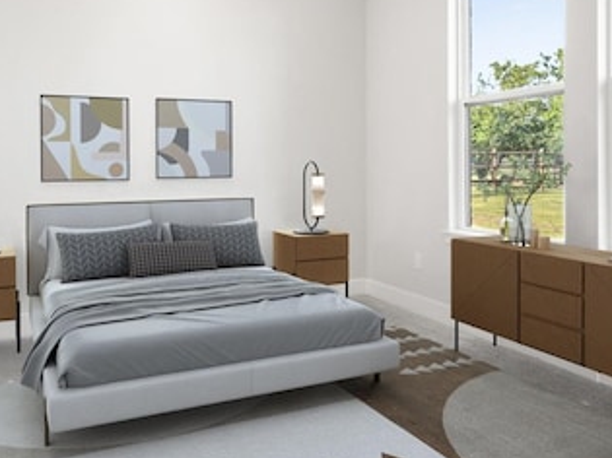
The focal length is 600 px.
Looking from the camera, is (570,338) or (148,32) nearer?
(570,338)

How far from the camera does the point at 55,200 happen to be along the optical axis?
171 inches

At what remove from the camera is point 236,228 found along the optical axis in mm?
4480

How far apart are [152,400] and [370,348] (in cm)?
117

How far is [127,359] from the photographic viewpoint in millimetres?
2665

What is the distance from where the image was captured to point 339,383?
11.4 ft

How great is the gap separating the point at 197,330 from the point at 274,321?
0.40 meters

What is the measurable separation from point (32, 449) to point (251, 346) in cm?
105

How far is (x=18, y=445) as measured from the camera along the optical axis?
8.76 feet

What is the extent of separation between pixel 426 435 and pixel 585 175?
188 centimetres

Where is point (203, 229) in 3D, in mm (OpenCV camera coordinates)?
(-765, -3, 4369)

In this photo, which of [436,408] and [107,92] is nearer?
[436,408]

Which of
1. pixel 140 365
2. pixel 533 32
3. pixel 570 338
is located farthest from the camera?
pixel 533 32

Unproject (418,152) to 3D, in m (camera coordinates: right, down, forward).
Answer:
(0.93, -0.66, 5.01)

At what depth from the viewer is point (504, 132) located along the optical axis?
437 centimetres

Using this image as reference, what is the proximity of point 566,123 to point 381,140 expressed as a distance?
1.93m

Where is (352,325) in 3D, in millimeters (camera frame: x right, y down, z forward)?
(237, 494, 3228)

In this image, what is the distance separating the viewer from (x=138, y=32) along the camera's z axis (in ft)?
14.9

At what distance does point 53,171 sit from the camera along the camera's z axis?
4.32m

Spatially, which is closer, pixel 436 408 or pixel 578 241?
pixel 436 408

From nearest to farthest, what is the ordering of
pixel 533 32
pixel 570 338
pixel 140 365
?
1. pixel 140 365
2. pixel 570 338
3. pixel 533 32

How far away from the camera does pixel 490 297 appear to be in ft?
12.4

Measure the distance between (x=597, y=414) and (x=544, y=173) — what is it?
4.72 feet
